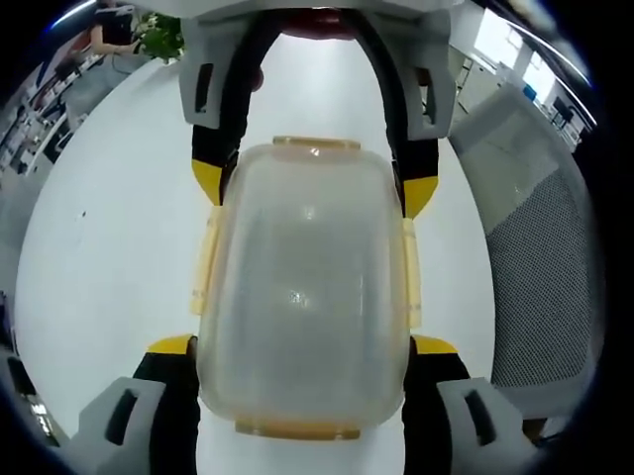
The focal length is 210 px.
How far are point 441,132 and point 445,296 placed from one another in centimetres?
15.5

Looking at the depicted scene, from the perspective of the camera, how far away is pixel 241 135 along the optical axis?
101 millimetres

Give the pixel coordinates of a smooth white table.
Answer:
(110, 237)

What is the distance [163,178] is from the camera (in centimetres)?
20.9

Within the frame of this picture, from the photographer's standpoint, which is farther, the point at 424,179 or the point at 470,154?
the point at 470,154

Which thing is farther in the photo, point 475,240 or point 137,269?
point 475,240

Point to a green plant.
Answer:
(159, 40)

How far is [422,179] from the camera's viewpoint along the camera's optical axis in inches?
3.83

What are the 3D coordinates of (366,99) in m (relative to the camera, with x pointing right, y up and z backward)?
(0.091, 0.231, -0.280)

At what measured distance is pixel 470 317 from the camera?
0.156 meters

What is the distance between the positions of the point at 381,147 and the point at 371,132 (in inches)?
1.26

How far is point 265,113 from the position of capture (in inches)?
9.99

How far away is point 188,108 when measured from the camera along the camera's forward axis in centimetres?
7.5

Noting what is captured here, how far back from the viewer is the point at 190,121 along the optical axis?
81mm

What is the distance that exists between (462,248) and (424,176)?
0.144 metres

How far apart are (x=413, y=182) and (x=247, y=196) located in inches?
4.55

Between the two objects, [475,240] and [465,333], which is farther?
[475,240]

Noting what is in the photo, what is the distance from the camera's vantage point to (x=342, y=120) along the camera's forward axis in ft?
0.823

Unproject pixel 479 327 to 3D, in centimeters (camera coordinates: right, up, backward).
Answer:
(17.7, -9.1, -15.2)
